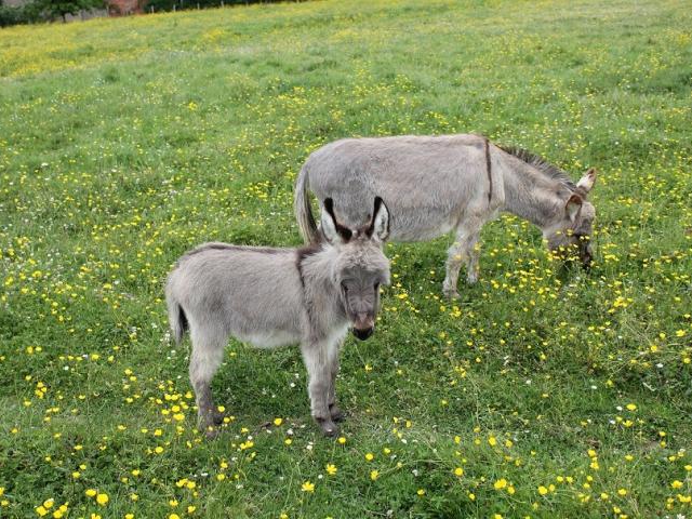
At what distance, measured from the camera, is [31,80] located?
701 inches

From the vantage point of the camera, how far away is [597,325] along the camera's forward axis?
6.52 metres

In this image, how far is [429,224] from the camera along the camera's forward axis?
7292 millimetres

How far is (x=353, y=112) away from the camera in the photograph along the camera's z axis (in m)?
13.1

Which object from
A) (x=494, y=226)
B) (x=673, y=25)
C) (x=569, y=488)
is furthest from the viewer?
(x=673, y=25)

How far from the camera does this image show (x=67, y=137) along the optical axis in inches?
498

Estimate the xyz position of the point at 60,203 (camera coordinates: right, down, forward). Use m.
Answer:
(-4.73, -0.92, 9.62)

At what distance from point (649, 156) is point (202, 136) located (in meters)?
8.61

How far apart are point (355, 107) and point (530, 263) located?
6817mm

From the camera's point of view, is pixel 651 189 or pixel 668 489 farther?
pixel 651 189

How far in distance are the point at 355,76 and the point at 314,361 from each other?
11.9m

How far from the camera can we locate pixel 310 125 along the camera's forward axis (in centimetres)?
1240

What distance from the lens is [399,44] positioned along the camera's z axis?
19.9 meters

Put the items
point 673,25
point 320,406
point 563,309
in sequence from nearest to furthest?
point 320,406 < point 563,309 < point 673,25

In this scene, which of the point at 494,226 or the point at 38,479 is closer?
the point at 38,479

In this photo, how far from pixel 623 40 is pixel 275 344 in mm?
17255

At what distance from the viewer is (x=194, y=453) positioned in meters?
4.78

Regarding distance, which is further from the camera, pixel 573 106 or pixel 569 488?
pixel 573 106

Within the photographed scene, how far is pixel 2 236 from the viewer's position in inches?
333

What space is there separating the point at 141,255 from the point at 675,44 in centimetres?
1578

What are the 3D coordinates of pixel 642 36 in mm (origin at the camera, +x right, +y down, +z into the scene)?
(9218, -6936, 18391)

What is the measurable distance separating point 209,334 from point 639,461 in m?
3.69

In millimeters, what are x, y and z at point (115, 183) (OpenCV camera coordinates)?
(-4072, -1344, 10285)
